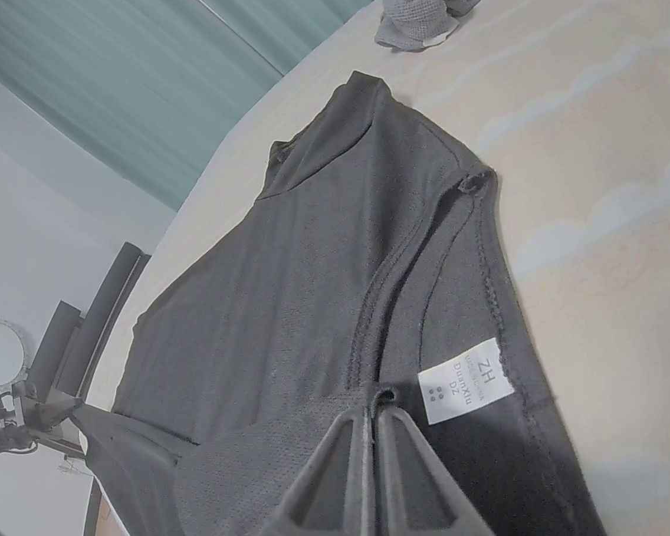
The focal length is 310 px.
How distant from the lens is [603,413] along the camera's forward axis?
0.189 feet

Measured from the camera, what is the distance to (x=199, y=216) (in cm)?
61.8

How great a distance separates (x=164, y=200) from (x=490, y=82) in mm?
2870

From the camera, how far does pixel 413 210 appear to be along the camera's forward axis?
14.6 cm

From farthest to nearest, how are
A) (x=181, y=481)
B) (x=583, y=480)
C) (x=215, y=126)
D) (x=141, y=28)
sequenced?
(x=215, y=126), (x=141, y=28), (x=181, y=481), (x=583, y=480)

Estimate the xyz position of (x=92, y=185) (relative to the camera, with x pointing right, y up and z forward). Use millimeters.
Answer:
(-1920, 618, 2016)

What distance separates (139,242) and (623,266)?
9.031 feet

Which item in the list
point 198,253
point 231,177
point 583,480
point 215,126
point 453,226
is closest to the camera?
point 583,480

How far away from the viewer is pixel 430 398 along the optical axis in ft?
0.32

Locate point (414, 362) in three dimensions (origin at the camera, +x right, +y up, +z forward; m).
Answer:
(0.029, -0.035, 0.108)

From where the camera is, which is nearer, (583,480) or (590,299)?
(583,480)

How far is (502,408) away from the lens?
77 millimetres

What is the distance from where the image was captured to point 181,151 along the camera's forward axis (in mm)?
2011

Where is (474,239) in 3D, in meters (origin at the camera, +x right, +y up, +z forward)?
(0.055, 0.011, 0.113)

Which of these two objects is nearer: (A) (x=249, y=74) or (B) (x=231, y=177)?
(B) (x=231, y=177)

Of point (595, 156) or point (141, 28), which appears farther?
point (141, 28)

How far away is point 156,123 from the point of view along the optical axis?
1820 mm

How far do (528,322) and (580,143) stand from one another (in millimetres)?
80

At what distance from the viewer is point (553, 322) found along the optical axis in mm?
79

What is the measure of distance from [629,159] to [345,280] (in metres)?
0.13

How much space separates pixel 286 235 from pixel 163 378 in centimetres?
19.5

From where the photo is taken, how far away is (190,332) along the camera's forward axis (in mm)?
278

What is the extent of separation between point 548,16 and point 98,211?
275.7 centimetres
